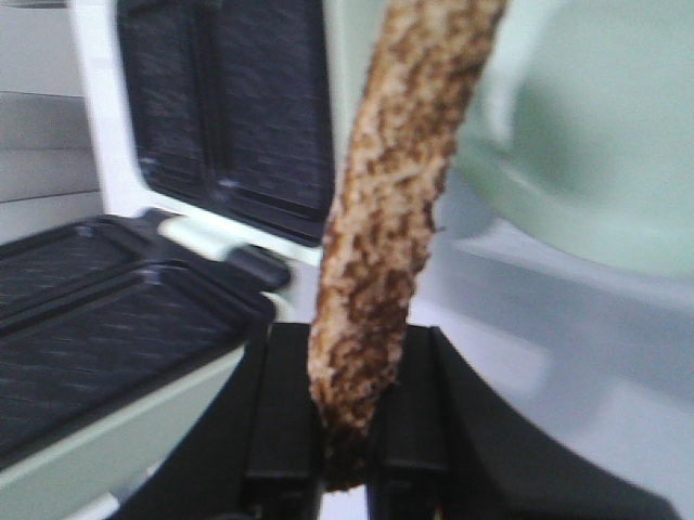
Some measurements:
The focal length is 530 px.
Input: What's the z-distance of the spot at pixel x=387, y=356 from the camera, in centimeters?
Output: Somewhere near 8.8 cm.
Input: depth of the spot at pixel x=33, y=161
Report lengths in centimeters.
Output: 137.7 cm from the camera.
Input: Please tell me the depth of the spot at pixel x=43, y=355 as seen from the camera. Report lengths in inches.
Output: Approximately 8.8 in.
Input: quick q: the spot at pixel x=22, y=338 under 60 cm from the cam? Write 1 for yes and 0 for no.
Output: 1
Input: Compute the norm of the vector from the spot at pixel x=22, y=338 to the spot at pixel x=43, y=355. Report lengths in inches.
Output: My estimate is 1.0 in.
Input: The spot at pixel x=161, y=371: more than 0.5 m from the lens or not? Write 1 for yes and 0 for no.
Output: 0
